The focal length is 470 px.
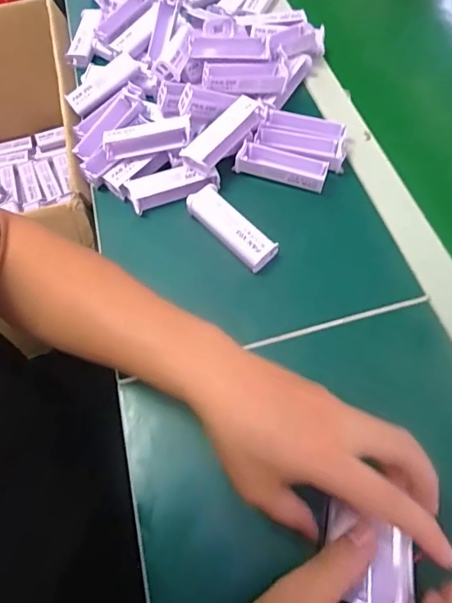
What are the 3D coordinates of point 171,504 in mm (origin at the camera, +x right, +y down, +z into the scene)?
(-47, 151, 437)

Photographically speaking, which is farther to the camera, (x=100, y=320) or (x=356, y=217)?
(x=356, y=217)

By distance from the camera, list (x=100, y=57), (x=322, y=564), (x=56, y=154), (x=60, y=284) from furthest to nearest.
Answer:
(x=56, y=154), (x=100, y=57), (x=60, y=284), (x=322, y=564)

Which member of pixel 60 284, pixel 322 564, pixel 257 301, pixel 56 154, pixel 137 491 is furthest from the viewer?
pixel 56 154

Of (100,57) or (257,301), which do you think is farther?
(100,57)

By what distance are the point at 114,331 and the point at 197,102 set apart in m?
0.27

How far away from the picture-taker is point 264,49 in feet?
1.66

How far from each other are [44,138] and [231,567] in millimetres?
758

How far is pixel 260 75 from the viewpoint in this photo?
1.679 ft

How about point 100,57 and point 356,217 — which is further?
point 100,57

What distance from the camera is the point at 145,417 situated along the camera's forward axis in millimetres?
455

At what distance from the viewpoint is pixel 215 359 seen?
362 millimetres

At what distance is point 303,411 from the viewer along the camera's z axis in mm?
343

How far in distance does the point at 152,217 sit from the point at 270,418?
267mm

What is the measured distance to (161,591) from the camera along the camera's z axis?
1.342 feet

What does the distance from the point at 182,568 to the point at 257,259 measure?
9.72 inches

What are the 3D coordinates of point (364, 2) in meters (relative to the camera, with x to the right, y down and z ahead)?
(0.476, -1.005, 1.422)

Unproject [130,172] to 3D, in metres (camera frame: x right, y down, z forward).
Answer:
(-0.109, -0.148, 0.512)

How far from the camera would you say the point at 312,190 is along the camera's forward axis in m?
0.52

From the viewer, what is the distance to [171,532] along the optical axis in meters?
0.43

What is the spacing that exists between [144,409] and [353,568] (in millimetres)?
195

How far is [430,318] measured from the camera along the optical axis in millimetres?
469

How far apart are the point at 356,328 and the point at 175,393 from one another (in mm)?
194
